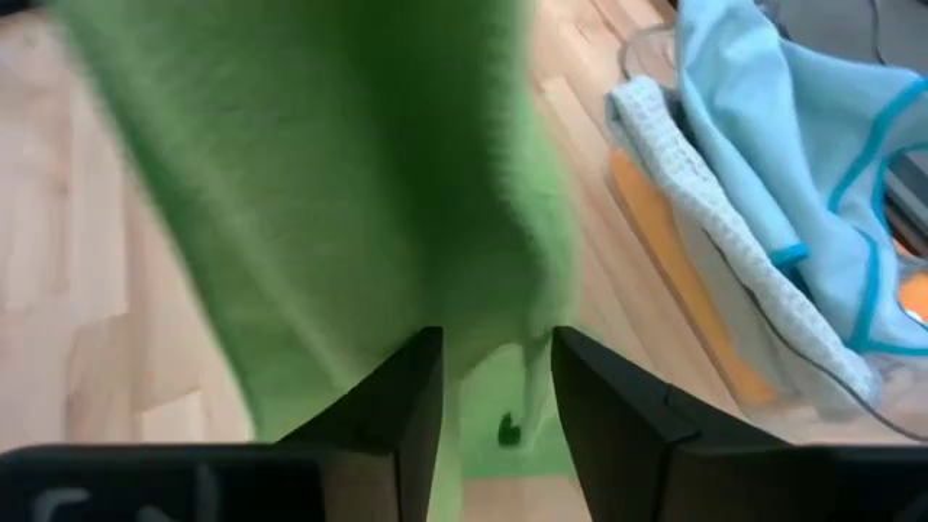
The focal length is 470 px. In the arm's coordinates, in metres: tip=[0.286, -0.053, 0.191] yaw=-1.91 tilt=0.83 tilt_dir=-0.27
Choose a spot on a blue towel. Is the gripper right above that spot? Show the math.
Blue towel: at (804, 116)
Spot straight below the gripper: (501, 440)
Offset right in the image ≈ 0.196 m
Offset up in the image ≈ 0.181 m
Image right, in the arm's axes = (cos(yaw), sin(yaw)) = (cos(-1.91), sin(-1.91)) = (-0.333, -0.943)
Image up, in the arm's axes = (-sin(yaw), cos(yaw)) = (0.943, -0.333)
Move = offset right × image right + offset up × image up = 0.196 × (-0.333, -0.943) + 0.181 × (0.943, -0.333) = (0.105, -0.245) m
Target = tip + move = (0.286, -0.053) + (0.105, -0.245) = (0.391, -0.298) m
Length of the move = √(0.105² + (-0.245)²) = 0.267 m
Lined up (within 0.02 m)? 0.267 ≥ 0.02, so no
